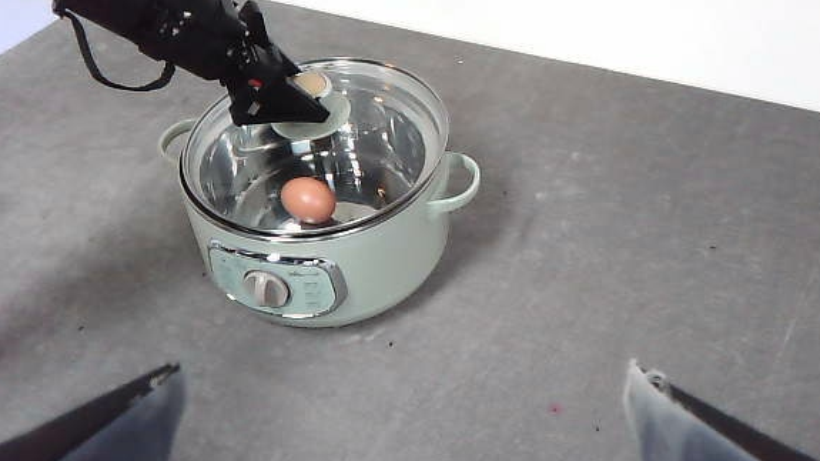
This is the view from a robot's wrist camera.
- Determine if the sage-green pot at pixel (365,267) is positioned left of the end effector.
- Yes.
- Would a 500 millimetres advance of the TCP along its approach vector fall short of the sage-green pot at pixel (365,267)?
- No.
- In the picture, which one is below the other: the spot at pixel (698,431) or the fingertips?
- The spot at pixel (698,431).
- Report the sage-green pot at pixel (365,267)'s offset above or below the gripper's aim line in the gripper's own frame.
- Down by 129 millimetres.
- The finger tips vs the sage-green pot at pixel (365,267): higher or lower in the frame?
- Lower.
